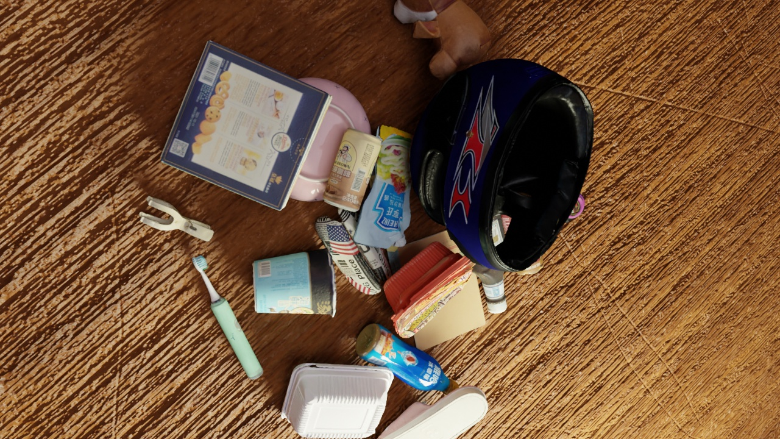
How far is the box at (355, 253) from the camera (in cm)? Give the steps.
Endpoints: (317, 218), (380, 291)
Real span ≈ 15.8 cm
Apparent span = sqrt((380 - 317)^2 + (291 - 218)^2) = 96 px
Focal length ≈ 560 px
Depth = focal length * real span / apparent span = 560 * 15.8 / 96 = 92.2 cm
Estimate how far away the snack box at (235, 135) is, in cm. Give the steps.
Endpoints: (182, 99), (308, 152)
Real span ≈ 19.2 cm
Apparent span = sqrt((308 - 182)^2 + (152 - 99)^2) = 137 px
Depth = focal length * real span / apparent span = 560 * 19.2 / 137 = 78.5 cm
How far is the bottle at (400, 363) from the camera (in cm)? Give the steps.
Endpoints: (359, 332), (452, 390)
Real span ≈ 19.5 cm
Apparent span = sqrt((452 - 359)^2 + (390 - 332)^2) = 110 px
Depth = focal length * real span / apparent span = 560 * 19.5 / 110 = 99.3 cm
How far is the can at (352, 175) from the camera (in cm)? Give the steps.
Endpoints: (365, 133), (339, 208)
Real span ≈ 12.0 cm
Apparent span = sqrt((365 - 339)^2 + (208 - 133)^2) = 79 px
Depth = focal length * real span / apparent span = 560 * 12.0 / 79 = 85.1 cm
